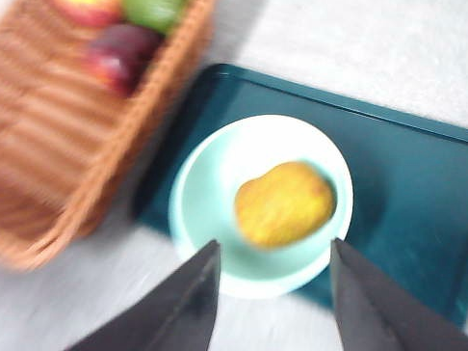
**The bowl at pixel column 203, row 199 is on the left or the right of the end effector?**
left

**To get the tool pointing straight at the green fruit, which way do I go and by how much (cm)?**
9.7 left and 5.6 up

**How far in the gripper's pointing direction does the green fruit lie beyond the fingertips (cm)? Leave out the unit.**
27.4

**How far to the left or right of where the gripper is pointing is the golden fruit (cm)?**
0.7 right

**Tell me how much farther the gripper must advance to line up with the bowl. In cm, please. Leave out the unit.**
17.5

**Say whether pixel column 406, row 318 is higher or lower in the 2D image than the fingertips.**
lower

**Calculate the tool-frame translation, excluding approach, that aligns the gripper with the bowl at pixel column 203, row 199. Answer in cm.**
5.1 left and 7.5 down

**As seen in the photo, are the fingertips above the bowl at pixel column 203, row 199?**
no

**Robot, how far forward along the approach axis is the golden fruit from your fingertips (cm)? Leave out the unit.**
14.9

